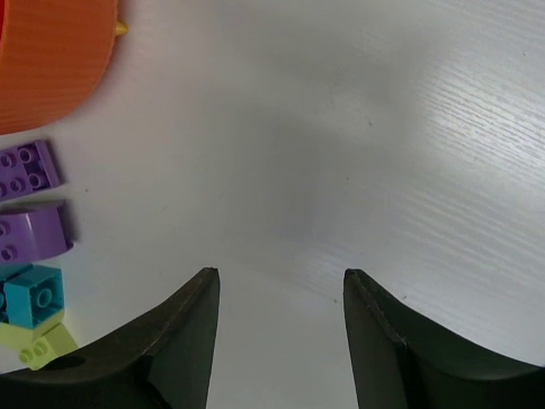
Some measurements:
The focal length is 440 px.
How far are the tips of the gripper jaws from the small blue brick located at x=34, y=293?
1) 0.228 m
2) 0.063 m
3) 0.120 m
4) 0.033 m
1
